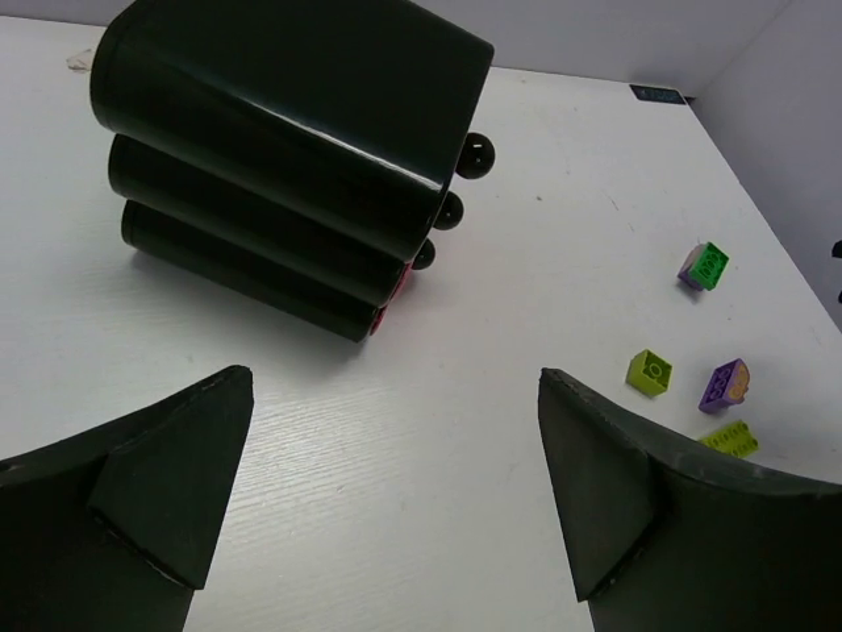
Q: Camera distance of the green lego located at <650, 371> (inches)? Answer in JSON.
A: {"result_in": 19.5}
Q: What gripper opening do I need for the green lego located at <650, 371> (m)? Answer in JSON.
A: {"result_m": 0.039}
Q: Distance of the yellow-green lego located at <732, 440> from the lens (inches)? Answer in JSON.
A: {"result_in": 19.3}
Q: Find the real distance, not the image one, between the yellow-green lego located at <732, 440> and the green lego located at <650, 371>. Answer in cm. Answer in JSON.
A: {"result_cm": 10.2}
